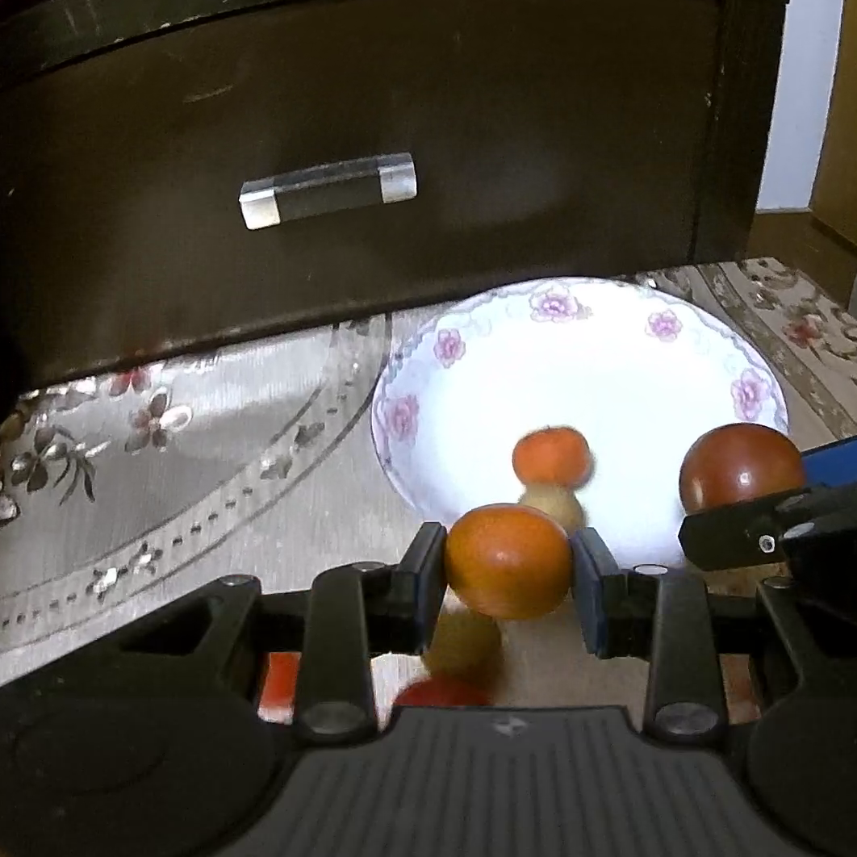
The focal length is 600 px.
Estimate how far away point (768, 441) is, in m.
0.166
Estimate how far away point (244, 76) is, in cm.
23.6
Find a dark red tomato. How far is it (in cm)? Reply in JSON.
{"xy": [743, 460], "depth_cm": 16.3}
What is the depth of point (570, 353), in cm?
31.0
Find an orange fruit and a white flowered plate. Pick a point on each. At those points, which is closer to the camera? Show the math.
Orange fruit: at (505, 554), depth ≈ 13.6 cm
White flowered plate: at (631, 365), depth ≈ 30.3 cm
Compare the depths: 13.6 < 30.3
Answer: orange fruit
